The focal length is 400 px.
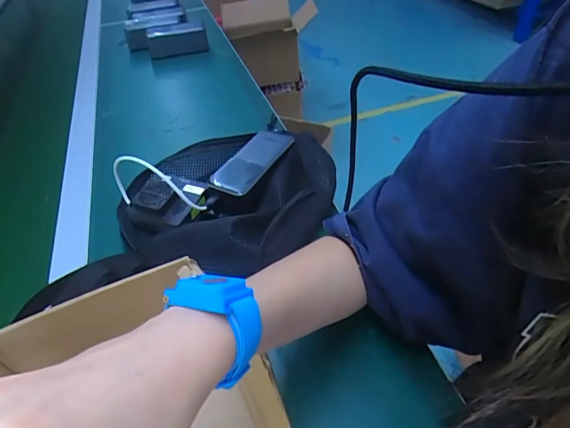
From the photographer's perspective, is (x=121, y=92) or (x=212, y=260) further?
(x=121, y=92)

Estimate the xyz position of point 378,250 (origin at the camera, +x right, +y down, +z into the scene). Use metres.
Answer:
(0.068, 0.027, 0.300)

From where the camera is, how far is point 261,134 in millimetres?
517

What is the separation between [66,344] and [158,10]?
91.6 centimetres

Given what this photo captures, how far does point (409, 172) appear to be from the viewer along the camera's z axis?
0.961 feet

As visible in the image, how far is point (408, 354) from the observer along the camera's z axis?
342mm

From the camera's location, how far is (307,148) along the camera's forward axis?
567 millimetres

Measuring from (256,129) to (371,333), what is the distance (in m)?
0.430

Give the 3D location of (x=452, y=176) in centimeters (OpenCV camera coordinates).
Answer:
(10.4, -2.3, 25.8)

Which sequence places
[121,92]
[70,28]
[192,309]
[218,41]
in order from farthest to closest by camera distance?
[70,28] > [218,41] > [121,92] > [192,309]

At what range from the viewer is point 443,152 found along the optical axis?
265 mm

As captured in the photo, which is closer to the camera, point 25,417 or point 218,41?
point 25,417

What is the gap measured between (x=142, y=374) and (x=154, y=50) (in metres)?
0.825

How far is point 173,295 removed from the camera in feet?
0.655

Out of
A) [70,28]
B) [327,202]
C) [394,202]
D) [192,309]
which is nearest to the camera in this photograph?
[192,309]

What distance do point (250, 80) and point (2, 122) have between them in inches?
45.16

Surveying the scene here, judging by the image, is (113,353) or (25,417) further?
(113,353)

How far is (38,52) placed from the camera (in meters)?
1.134

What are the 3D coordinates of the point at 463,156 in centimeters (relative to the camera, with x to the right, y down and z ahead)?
(10.8, -3.5, 25.2)

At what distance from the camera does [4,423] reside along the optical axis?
0.358 ft

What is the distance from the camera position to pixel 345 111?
1949mm

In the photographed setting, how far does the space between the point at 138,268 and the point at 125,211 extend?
8.1cm

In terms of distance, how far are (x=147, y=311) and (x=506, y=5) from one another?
261.8 centimetres
